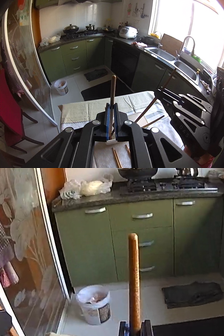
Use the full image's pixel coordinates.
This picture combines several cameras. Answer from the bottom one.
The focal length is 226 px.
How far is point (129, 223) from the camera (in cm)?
164.1
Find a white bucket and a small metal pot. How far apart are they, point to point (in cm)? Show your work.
White bucket: pixel (94, 305), depth ≈ 150.9 cm
Small metal pot: pixel (186, 168), depth ≈ 167.4 cm
Gap in the image plane ≈ 129.2 cm
Depth gap = 167.4 - 150.9 = 16.5 cm
Total distance = sqrt(gap in the image plane^2 + depth gap^2) = sqrt(129.2^2 + 16.5^2) = 130.2 cm
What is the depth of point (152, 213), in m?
1.601
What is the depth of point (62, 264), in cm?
179.4
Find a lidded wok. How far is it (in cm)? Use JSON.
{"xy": [138, 168], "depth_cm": 158.8}
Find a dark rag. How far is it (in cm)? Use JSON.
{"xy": [193, 294], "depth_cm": 177.6}
